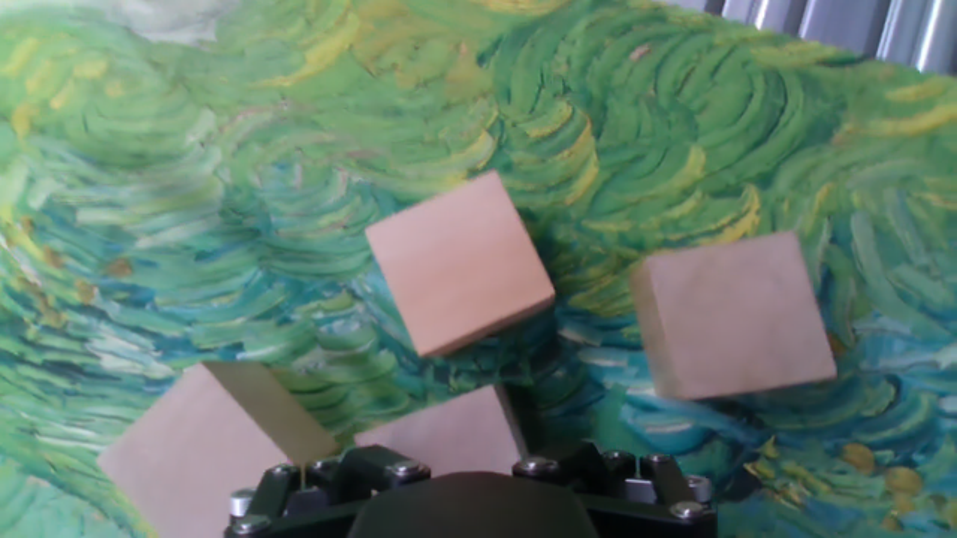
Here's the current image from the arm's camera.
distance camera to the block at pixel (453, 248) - 271 mm
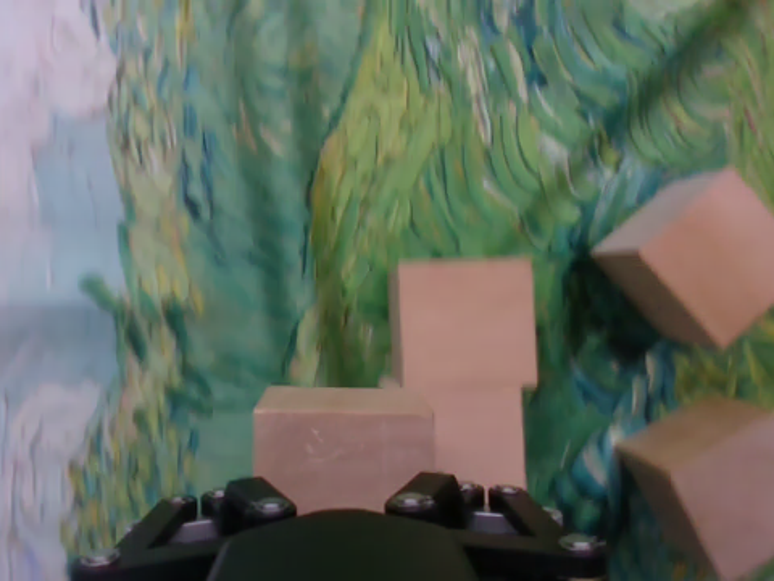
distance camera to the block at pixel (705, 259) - 325 mm
